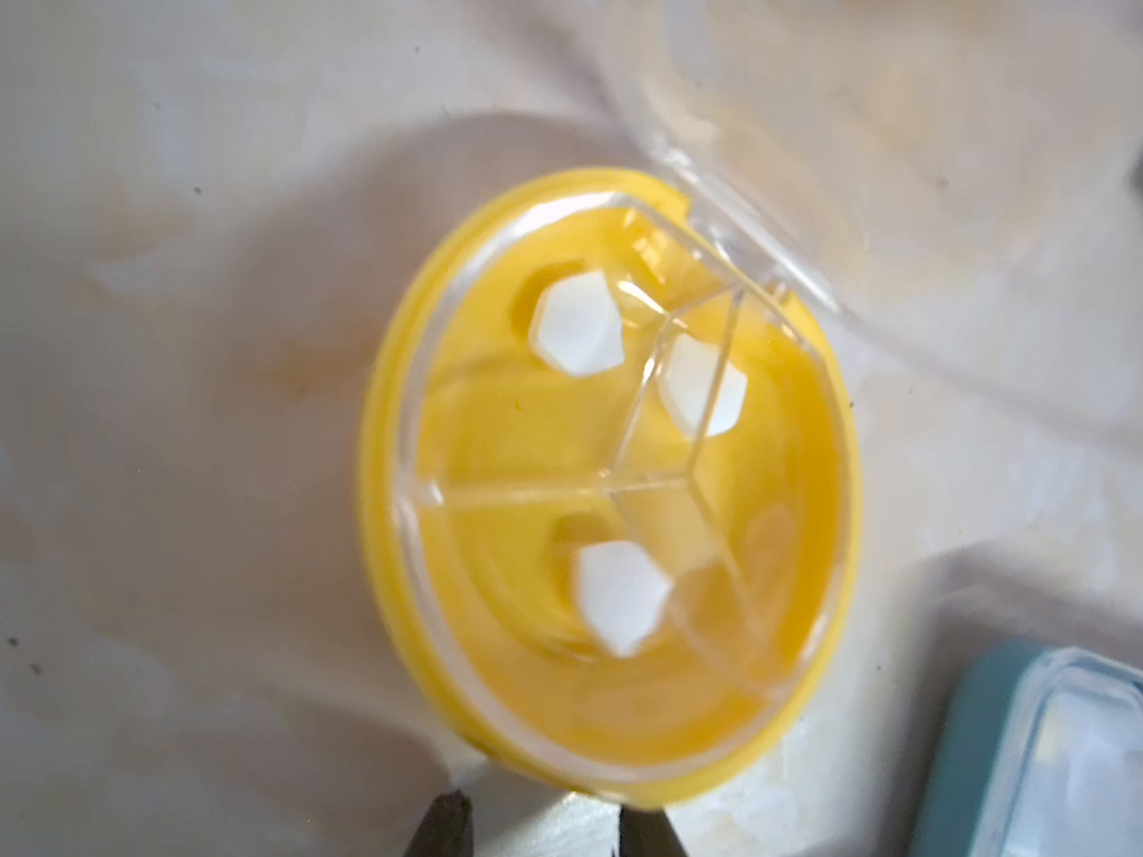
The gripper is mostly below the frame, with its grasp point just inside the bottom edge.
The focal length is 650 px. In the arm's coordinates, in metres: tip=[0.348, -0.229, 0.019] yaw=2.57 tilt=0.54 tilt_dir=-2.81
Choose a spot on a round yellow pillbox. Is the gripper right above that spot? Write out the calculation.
Round yellow pillbox: at (504, 481)
Where the gripper would land: (517, 819)
Error right in the image ≈ -0.004 m
Error up in the image ≈ 0.050 m
Image right, in the arm's axes = (cos(yaw), sin(yaw)) = (cos(2.57), sin(2.57)) = (-0.841, 0.541)
Image up, in the arm's axes = (-sin(yaw), cos(yaw)) = (-0.541, -0.841)
Move = error right × image right + error up × image up = -0.004 × (-0.841, 0.541) + 0.050 × (-0.541, -0.841) = (-0.024, -0.044) m
Target = tip + move = (0.348, -0.229) + (-0.024, -0.044) = (0.324, -0.273) m
Distance to move = √((-0.024)² + (-0.044)²) = 0.050 m
Lined up (within 0.02 m)? 0.050 ≥ 0.02, so no
